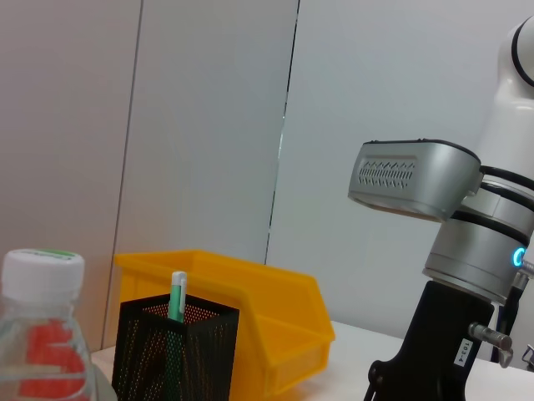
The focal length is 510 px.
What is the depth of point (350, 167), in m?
0.89
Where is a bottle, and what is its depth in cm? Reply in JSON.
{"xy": [45, 361], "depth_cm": 21.6}
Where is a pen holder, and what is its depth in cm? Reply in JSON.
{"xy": [169, 359], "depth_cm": 38.6}
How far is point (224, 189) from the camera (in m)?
0.79
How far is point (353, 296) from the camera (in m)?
0.89
